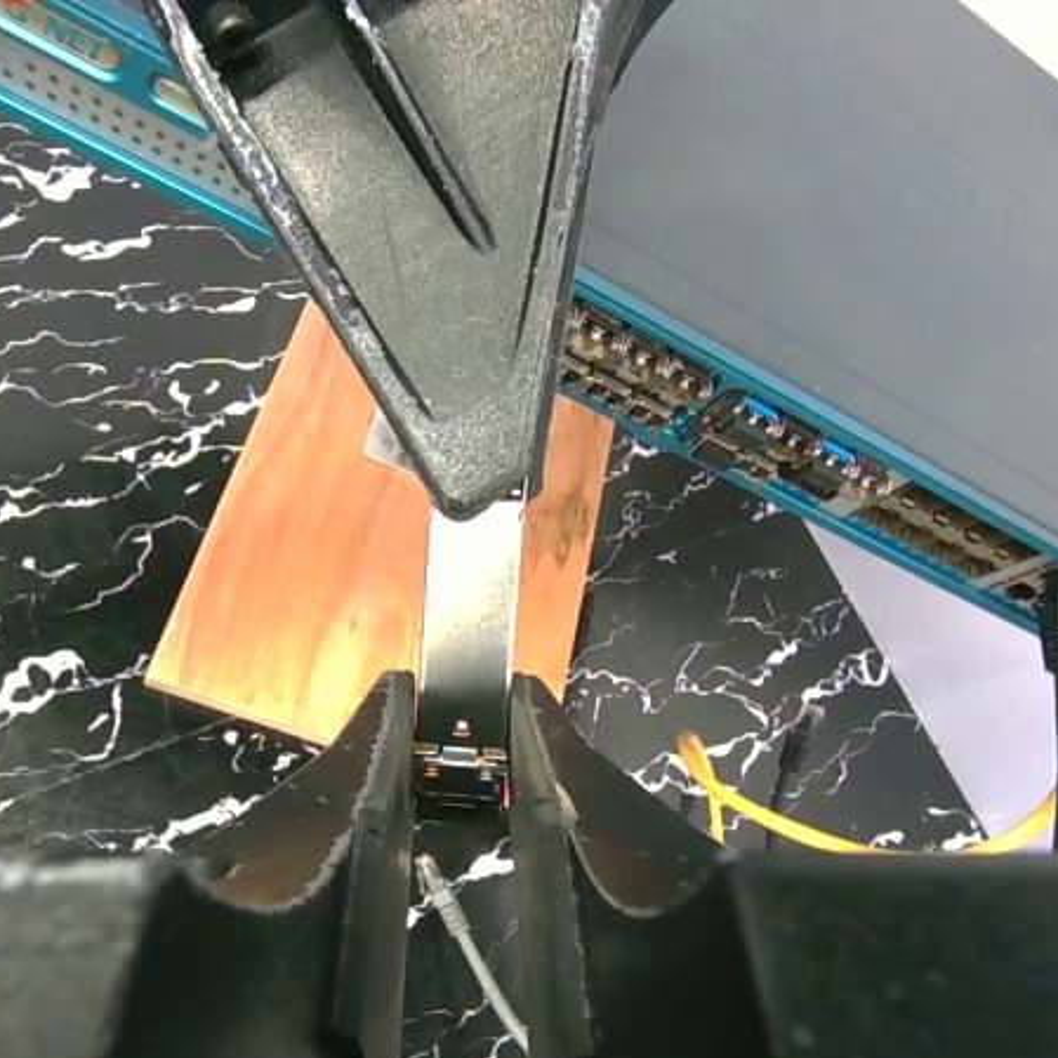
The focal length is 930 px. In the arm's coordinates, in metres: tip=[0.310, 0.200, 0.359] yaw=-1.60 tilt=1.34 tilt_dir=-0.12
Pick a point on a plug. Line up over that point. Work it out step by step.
Plug: at (467, 625)
Where the gripper would land: (460, 695)
Error right in the picture ≈ -0.006 m
Error up in the picture ≈ 0.004 m
Picture right, in the arm's axes = (cos(yaw), sin(yaw)) = (cos(-1.60), sin(-1.60)) = (-0.029, -1.000)
Picture up, in the arm's axes = (-sin(yaw), cos(yaw)) = (1.000, -0.029)
Move = error right × picture right + error up × picture up = -0.006 × (-0.029, -1.000) + 0.004 × (1.000, -0.029) = (0.004, 0.006) m
New position = tip + move = (0.310, 0.200) + (0.004, 0.006) = (0.314, 0.206) m
Distance to move = √(0.004² + 0.006²) = 0.007 m
Lined up to begin with (within 0.02 m)? 0.007 < 0.02, so yes
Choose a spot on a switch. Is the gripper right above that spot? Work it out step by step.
Switch: at (816, 189)
Where the gripper would land: (460, 695)
Error right in the picture ≈ 0.132 m
Error up in the picture ≈ 0.195 m
Picture right, in the arm's axes = (cos(yaw), sin(yaw)) = (cos(-1.60), sin(-1.60)) = (-0.029, -1.000)
Picture up, in the arm's axes = (-sin(yaw), cos(yaw)) = (1.000, -0.029)
Move = error right × picture right + error up × picture up = 0.132 × (-0.029, -1.000) + 0.195 × (1.000, -0.029) = (0.191, -0.138) m
New position = tip + move = (0.310, 0.200) + (0.191, -0.138) = (0.501, 0.062) m
Distance to move = √(0.191² + (-0.138)²) = 0.236 m
Lined up (within 0.02 m)? 0.236 ≥ 0.02, so no
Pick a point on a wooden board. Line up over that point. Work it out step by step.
Wooden board: at (298, 590)
Where the gripper would land: (460, 695)
Error right in the picture ≈ 0.033 m, ignoring height (the point only appears left of the landing spot because of the viewpoint)
Error up in the picture ≈ 0.167 m
Picture right, in the arm's axes = (cos(yaw), sin(yaw)) = (cos(-1.60), sin(-1.60)) = (-0.029, -1.000)
Picture up, in the arm's axes = (-sin(yaw), cos(yaw)) = (1.000, -0.029)
Move = error right × picture right + error up × picture up = 0.033 × (-0.029, -1.000) + 0.167 × (1.000, -0.029) = (0.166, -0.038) m
New position = tip + move = (0.310, 0.200) + (0.166, -0.038) = (0.476, 0.162) m
Distance to move = √(0.166² + (-0.038)²) = 0.170 m
Lined up to begin with (within 0.02 m)? 0.170 ≥ 0.02, so no
